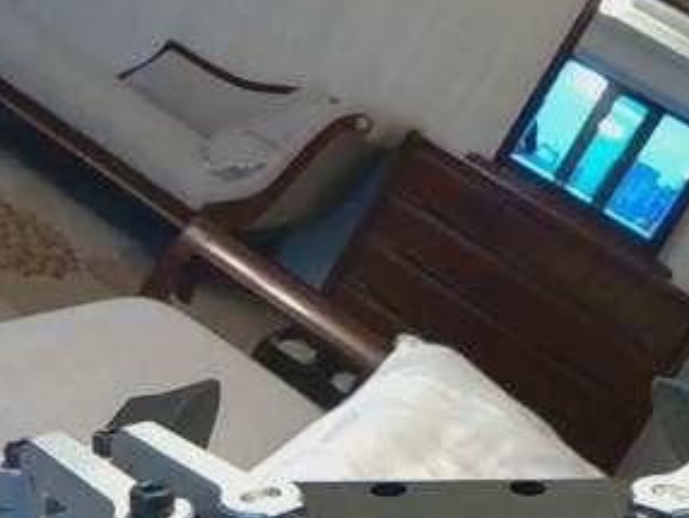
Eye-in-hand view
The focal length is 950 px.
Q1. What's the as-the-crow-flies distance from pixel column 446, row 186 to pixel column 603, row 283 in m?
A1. 0.60 m

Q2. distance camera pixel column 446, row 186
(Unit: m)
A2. 3.16 m

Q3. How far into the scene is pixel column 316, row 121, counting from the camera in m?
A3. 3.18 m

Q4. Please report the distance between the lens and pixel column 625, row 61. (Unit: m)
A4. 3.42 m

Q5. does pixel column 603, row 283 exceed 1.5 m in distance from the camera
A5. Yes

